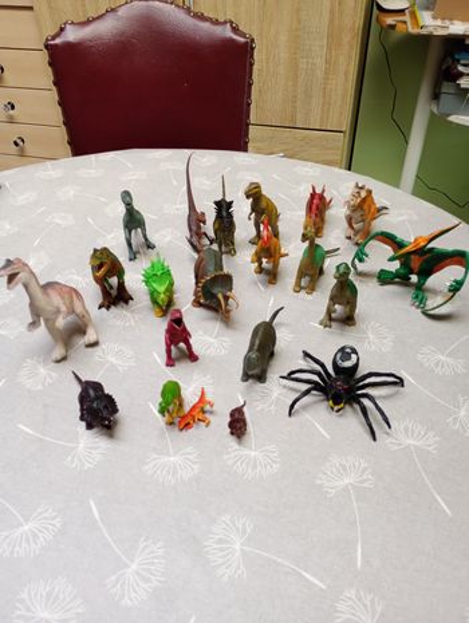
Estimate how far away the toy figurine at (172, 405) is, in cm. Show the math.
Edges: (172, 379), (170, 425)
Actual size: about 4.8 cm
Apparent size = sqrt((172 - 170)^2 + (425 - 379)^2) = 46 px
Focal length: about 510 px
Distance = focal length * actual size / apparent size = 510 * 4.8 / 46 = 53.2 cm
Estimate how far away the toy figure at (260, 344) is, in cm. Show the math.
Edges: (281, 306), (257, 381)
Actual size: about 10.5 cm
Apparent size = sqrt((281 - 257)^2 + (381 - 306)^2) = 79 px
Distance = focal length * actual size / apparent size = 510 * 10.5 / 79 = 67.8 cm
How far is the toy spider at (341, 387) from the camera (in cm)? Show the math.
Edges: (279, 377), (382, 407)
Actual size: about 11.5 cm
Apparent size = sqrt((382 - 279)^2 + (407 - 377)^2) = 107 px
Distance = focal length * actual size / apparent size = 510 * 11.5 / 107 = 54.8 cm
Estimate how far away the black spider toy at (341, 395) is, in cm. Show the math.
Edges: (279, 378), (382, 408)
Actual size: about 11.5 cm
Apparent size = sqrt((382 - 279)^2 + (408 - 378)^2) = 107 px
Distance = focal length * actual size / apparent size = 510 * 11.5 / 107 = 54.8 cm
